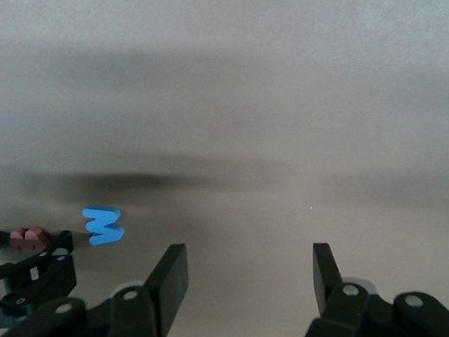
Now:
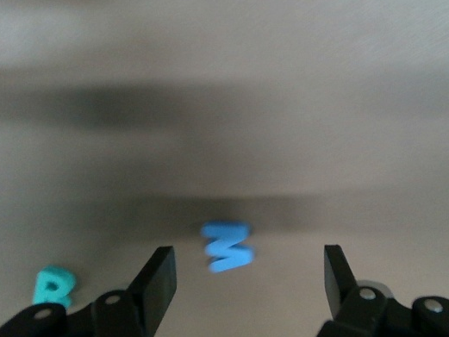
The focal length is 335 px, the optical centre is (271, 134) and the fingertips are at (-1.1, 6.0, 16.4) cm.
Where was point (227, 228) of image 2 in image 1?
[102, 212]
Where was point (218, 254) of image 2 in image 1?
[95, 231]
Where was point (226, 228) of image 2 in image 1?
[101, 212]
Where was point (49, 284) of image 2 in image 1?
out of view
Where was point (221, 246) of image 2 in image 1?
[97, 225]
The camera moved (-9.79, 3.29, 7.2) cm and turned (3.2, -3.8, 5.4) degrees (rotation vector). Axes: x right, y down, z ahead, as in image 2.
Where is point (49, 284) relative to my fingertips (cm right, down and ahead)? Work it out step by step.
Match in image 1: out of view, so can't triangulate
Depth ≈ 25.7 cm
Right of the camera ≈ -17.3 cm
Down from the camera ≈ 11.7 cm
From the fingertips = (right, down, depth) - fingertips = (-17.3, 11.7, 25.7) - (-1.1, 6.0, 16.4) = (-16.2, 5.7, 9.3) cm
Between the fingers? no
